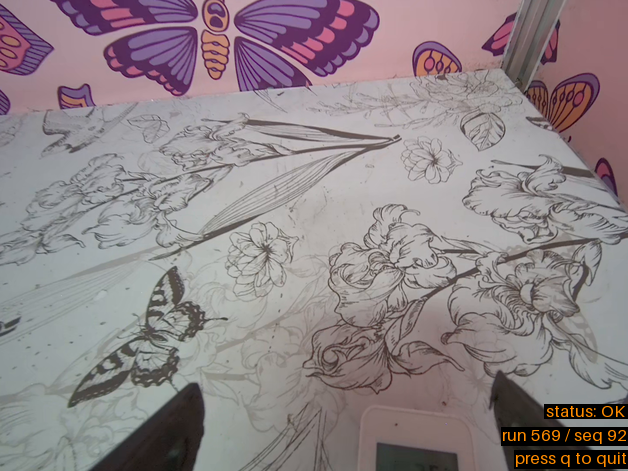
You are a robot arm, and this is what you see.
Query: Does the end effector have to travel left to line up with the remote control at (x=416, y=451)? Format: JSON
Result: {"estimate": false}
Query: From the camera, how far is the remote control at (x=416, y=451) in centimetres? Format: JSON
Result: {"estimate_cm": 14.0}
